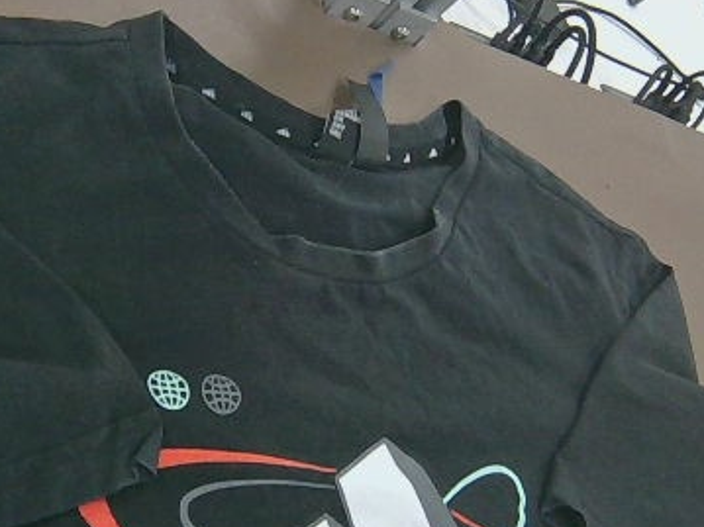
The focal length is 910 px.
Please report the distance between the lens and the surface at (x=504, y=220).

51.2 centimetres

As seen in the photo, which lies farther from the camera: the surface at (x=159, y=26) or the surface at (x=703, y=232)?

The surface at (x=703, y=232)

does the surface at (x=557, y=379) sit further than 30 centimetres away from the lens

Yes

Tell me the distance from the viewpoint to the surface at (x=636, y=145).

63.4 centimetres

